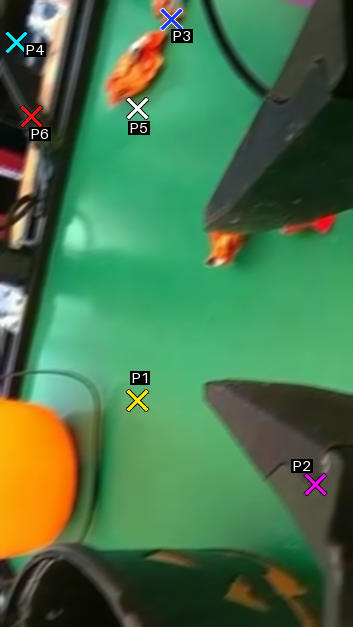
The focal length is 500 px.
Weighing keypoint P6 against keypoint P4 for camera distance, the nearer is keypoint P6.
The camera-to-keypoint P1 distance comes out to 41.8 centimeters.
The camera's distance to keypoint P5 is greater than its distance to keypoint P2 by 44.2 centimeters.
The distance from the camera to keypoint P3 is 46.7 centimeters.
